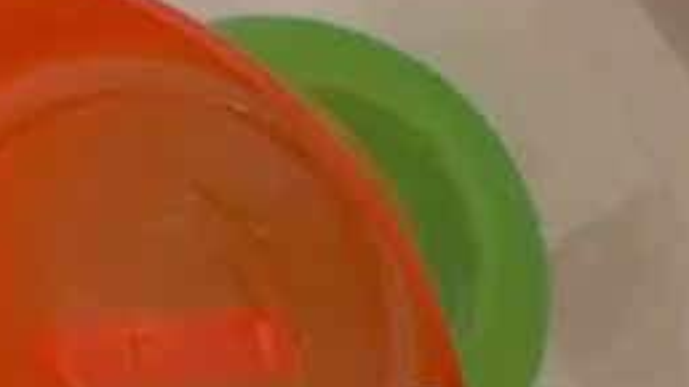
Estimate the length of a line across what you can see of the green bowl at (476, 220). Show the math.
Real span ~ 10.4 cm
Edge pixels: (312, 19), (543, 348)
Span in pixels = sqrt((543 - 312)**2 + (348 - 19)**2) = 402 px
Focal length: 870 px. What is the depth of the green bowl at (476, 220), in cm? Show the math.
Distance from the camera = focal length * real span / span in pixels = 870 * 10.4 / 402 = 22.5 cm
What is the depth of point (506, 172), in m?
0.22
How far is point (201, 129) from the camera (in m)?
0.13
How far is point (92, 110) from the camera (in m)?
0.13
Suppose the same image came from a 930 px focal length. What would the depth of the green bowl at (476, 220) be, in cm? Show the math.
Distance from the camera = focal length * real span / span in pixels = 930 * 10.4 / 402 = 24.1 cm
